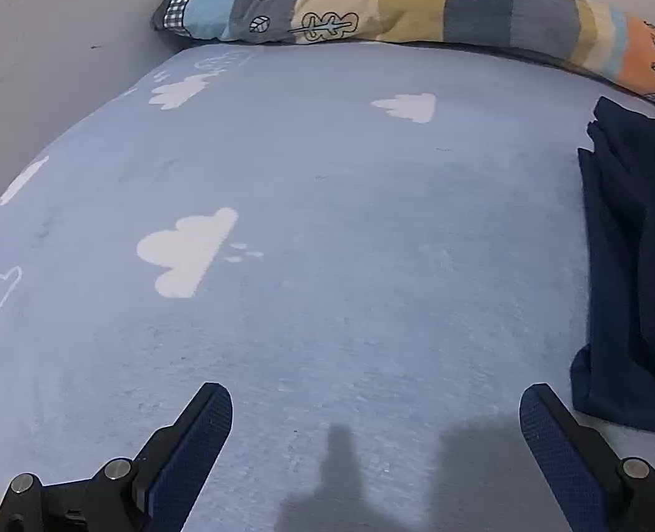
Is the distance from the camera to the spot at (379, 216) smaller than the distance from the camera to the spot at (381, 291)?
Nope.
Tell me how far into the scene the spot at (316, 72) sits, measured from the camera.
21.0 in.
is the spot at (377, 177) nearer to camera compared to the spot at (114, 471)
Nope.
